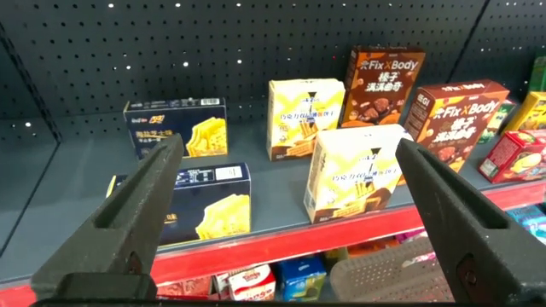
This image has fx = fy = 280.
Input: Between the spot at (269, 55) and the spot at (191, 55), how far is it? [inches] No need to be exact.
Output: 6 in.
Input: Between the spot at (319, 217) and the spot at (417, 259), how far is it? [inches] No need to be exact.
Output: 10 in.
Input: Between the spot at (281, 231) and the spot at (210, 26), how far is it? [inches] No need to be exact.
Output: 15 in.
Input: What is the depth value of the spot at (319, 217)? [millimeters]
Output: 429 mm.
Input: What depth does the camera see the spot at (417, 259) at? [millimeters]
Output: 520 mm.
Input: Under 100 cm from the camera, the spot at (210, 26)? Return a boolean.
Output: True
